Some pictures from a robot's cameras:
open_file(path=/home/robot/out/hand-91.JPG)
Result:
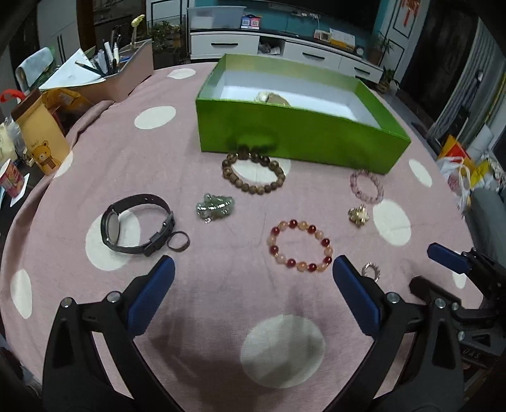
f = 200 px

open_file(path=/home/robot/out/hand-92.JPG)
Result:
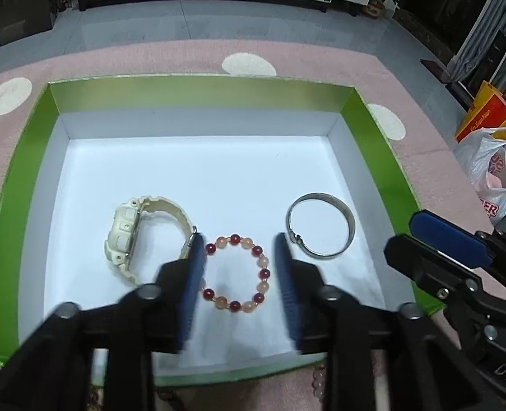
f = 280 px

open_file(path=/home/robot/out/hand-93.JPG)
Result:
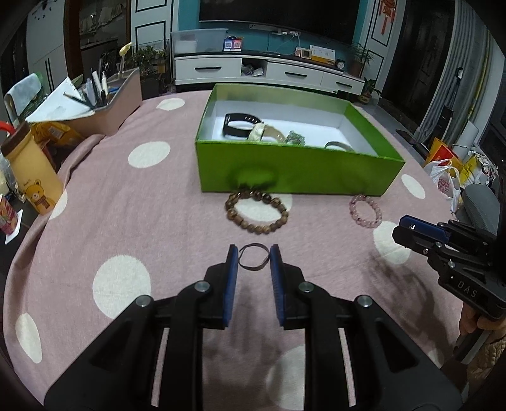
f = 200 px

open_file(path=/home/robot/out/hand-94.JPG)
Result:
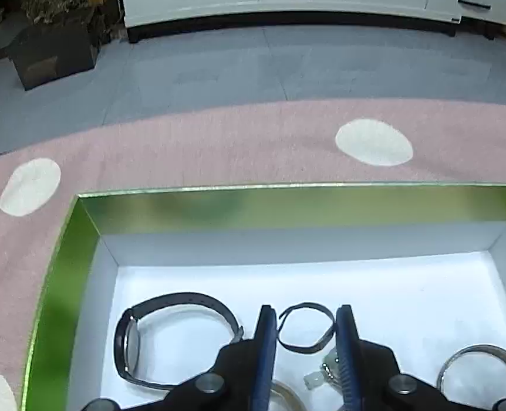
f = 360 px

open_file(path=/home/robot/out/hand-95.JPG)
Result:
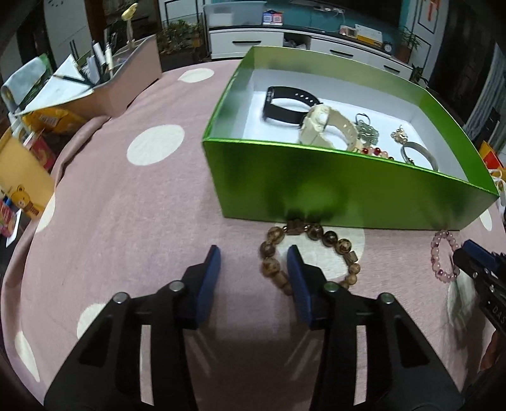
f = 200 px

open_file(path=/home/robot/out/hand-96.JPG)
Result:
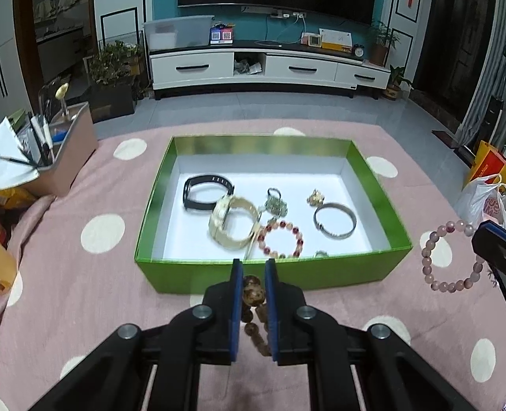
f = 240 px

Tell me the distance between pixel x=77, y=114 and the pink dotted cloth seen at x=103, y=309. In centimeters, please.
35.0 cm.
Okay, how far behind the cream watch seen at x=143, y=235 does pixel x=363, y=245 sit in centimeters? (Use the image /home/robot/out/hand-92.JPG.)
3.6 cm.
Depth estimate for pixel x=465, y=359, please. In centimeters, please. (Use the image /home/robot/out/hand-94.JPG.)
17.7 cm.
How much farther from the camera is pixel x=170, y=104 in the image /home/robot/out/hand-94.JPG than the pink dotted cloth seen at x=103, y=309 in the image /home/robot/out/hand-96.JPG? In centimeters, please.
95.2 cm.
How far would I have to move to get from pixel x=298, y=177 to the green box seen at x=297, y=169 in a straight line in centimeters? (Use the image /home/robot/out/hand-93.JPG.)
1.3 cm.
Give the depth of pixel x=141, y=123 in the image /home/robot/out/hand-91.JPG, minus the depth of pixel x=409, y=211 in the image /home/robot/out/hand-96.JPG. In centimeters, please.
-9.7 cm.
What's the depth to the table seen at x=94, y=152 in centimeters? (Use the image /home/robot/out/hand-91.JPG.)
21.4 cm.
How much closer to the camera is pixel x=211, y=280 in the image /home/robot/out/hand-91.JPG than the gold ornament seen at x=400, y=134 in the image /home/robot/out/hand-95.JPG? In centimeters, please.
4.2 cm.
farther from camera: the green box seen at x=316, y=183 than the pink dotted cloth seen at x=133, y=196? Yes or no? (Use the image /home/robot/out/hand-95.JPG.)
No.
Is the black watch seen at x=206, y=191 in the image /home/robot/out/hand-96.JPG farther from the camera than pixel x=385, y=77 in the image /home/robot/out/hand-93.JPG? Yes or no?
No.
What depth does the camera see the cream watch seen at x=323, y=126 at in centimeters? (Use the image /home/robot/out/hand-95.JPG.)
15.2 cm.
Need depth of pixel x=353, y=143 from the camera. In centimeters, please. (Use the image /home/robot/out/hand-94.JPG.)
31.2 cm.
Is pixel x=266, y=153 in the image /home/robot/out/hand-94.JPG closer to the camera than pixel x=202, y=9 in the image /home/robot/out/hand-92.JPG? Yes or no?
Yes.
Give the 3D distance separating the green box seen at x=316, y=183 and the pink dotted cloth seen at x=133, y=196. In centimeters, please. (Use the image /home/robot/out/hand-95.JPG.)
15.4 cm.
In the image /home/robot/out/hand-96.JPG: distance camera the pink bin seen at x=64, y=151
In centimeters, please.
31.5 cm.
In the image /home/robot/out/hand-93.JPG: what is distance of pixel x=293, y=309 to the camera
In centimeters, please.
7.0 cm.
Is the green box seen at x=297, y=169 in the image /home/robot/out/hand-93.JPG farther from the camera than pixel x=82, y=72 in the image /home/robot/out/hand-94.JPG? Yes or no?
No.
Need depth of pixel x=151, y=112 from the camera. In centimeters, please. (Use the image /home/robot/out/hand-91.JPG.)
27.5 cm.
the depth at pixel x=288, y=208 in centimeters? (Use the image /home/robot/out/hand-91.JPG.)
19.8 cm.
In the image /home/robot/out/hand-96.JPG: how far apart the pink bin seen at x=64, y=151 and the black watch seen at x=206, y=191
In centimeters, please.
26.8 cm.
